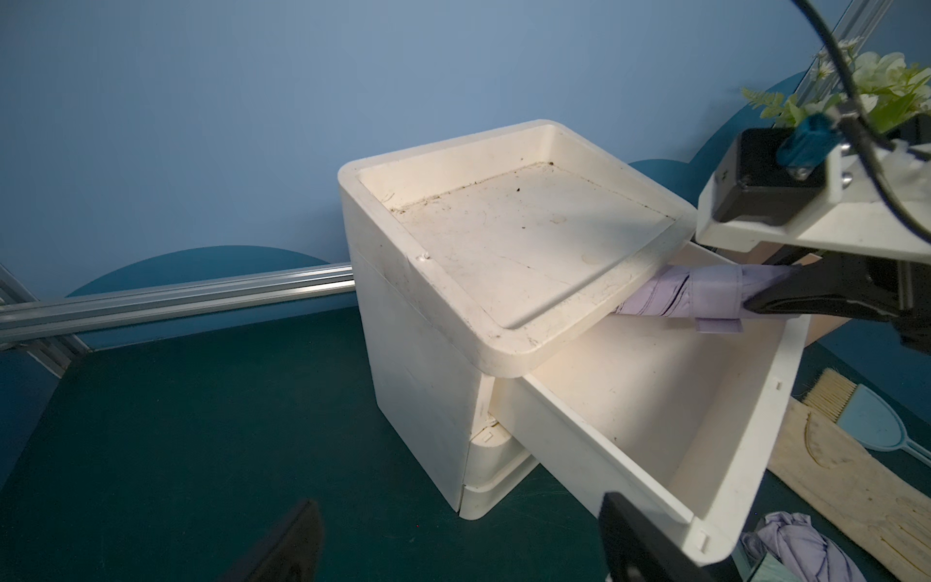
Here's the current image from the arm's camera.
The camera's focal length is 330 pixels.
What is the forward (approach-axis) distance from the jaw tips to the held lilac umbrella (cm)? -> About 15.3 centimetres along the axis.
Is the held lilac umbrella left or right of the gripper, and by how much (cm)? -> Maybe 17.6 centimetres right.
